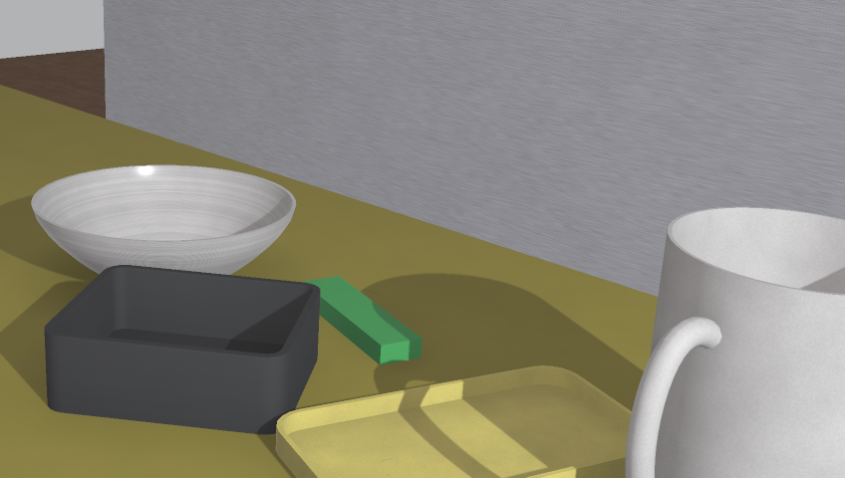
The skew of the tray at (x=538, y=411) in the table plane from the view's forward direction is 60°.
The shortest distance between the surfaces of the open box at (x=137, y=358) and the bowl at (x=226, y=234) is 12 mm.
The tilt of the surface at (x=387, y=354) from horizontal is 90°.
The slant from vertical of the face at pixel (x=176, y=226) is 50°.
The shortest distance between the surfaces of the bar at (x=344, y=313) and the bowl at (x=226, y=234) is 27 mm.
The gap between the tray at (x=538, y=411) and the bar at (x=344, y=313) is 49 mm.
